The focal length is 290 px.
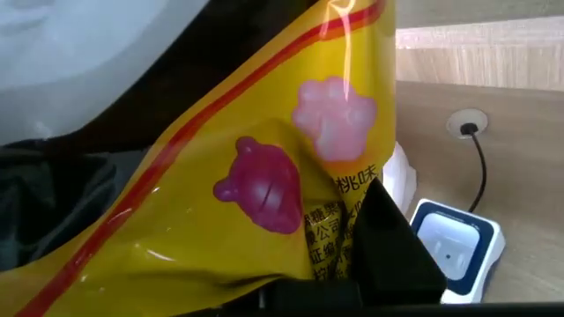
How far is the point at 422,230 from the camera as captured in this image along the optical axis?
363 mm

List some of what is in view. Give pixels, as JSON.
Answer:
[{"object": "candy bag", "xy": [256, 176]}, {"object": "scanner", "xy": [454, 246]}]

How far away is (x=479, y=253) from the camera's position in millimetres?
331
